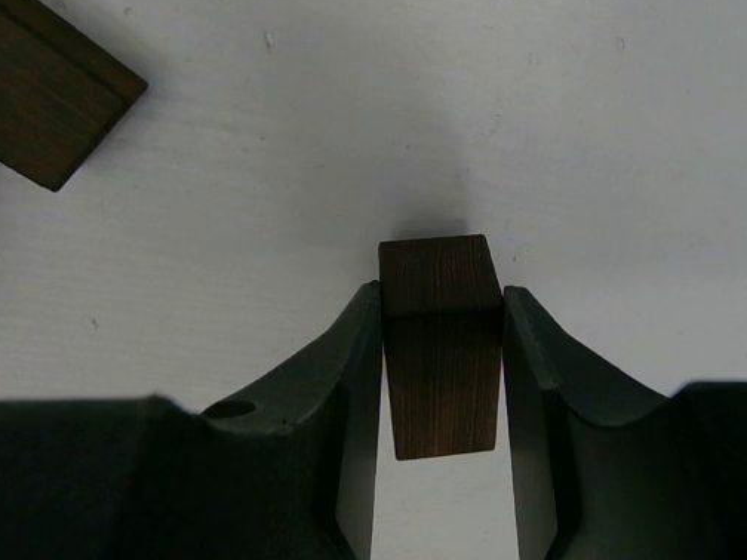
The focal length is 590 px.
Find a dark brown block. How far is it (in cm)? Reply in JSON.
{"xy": [439, 368], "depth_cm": 14.6}
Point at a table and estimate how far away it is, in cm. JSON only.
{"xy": [636, 71], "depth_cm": 15.6}
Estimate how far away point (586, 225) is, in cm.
17.6
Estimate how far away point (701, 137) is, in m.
0.170
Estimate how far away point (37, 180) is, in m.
0.125
